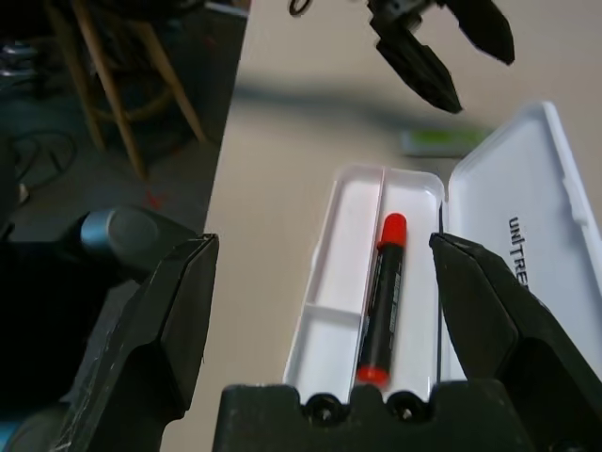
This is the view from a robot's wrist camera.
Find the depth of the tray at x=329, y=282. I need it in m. 0.252 m.
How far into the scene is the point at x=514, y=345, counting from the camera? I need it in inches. 2.9 in.
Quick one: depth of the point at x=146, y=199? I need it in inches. 55.3 in.
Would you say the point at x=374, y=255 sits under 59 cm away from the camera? Yes.
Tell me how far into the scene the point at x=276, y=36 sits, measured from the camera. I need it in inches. 18.8 in.
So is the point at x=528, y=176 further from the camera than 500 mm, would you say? No.
